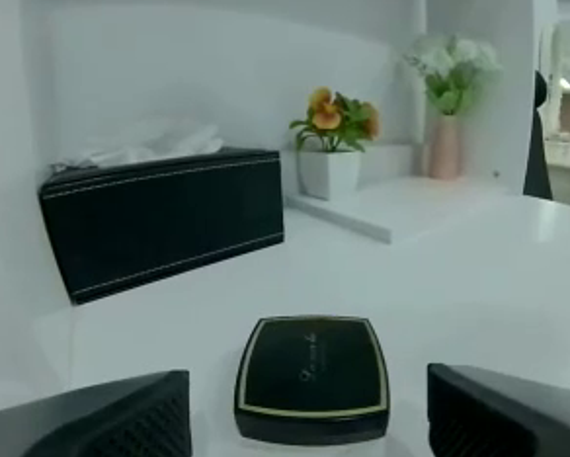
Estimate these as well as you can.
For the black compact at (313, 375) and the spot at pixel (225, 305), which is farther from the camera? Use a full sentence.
Depth comparison of the black compact at (313, 375) and the spot at pixel (225, 305): the farther is the spot at pixel (225, 305).
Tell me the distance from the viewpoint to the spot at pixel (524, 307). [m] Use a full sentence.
From the viewpoint of this photo, the spot at pixel (524, 307) is 0.165 m away.
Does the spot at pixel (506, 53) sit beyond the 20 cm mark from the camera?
yes
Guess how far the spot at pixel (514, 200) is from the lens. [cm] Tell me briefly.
The depth of the spot at pixel (514, 200) is 43.1 cm.
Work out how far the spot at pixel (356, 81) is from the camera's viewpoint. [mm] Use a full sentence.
Seen from the camera, the spot at pixel (356, 81) lies at a depth of 491 mm.
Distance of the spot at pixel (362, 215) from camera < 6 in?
no
